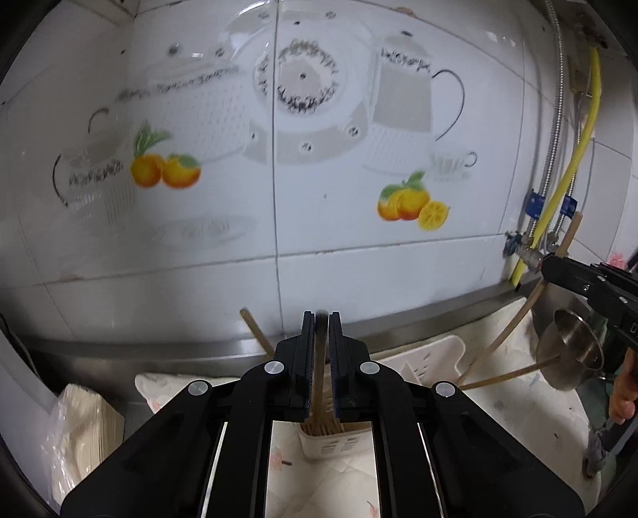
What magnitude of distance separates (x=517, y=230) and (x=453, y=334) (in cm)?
21.4

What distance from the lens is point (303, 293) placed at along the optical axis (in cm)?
26.6

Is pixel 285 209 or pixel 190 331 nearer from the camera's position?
pixel 285 209

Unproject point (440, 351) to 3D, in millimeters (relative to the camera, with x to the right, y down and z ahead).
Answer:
(141, 111, 251)

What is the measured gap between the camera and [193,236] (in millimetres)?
199

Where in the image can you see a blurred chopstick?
(319, 383)

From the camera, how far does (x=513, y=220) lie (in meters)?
0.308

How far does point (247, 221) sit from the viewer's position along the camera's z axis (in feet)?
0.680

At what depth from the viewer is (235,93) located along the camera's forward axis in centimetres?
14.8

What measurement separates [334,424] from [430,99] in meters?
0.306

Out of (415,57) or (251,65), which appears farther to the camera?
(415,57)

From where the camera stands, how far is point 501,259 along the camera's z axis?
34.8cm

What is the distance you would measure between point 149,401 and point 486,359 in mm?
567

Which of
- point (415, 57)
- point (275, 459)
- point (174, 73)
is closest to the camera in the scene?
point (174, 73)

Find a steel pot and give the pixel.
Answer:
[570,359]

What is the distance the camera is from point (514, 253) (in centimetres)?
35.4

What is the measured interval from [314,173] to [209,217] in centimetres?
9.8

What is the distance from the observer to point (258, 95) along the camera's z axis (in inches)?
6.06

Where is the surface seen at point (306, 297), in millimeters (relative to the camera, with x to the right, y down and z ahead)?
(-16, 44, 270)
